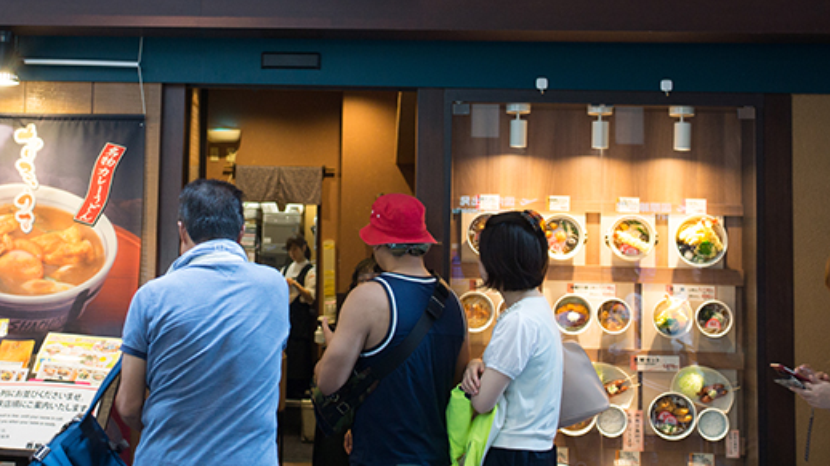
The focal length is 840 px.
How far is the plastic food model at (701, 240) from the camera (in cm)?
404.7
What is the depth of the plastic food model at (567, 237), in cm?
412.1
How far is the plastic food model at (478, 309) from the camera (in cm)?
411.3
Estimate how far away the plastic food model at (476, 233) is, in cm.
405.1
